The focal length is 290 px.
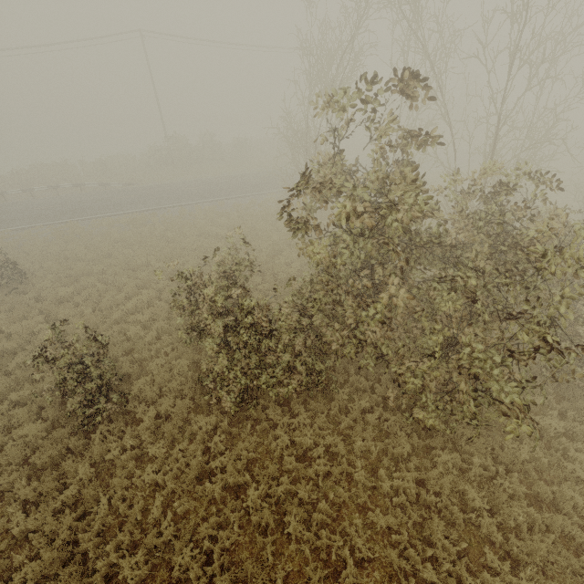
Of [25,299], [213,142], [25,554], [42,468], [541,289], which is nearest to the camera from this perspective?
[541,289]

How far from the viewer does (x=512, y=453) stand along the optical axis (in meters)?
7.47

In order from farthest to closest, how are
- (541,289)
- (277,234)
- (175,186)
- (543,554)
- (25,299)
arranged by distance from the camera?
(175,186) > (277,234) > (25,299) > (543,554) > (541,289)

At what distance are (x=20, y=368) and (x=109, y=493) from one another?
6.48 m

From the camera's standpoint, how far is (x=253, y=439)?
816 cm

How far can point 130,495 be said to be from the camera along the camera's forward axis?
23.6 feet

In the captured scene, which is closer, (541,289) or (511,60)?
(541,289)

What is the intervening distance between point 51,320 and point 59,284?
3226mm

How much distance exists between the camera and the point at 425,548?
19.9 feet

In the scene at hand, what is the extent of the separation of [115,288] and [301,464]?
39.9 ft

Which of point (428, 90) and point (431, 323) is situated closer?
point (428, 90)

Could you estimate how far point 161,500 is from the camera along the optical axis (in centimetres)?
712

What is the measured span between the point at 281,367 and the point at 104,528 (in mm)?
5291

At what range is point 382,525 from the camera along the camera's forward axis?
632cm

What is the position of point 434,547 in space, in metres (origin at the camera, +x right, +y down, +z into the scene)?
(3.05, 5.46, 6.23)

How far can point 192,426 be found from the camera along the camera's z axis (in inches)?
336

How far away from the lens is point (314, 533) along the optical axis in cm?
650

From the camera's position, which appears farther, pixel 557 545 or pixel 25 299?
pixel 25 299

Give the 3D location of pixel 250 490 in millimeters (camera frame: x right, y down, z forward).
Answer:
(-939, 4490, 6605)

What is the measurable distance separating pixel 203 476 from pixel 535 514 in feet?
24.5

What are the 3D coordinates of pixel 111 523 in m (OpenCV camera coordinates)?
(-4.16, 5.34, 6.74)
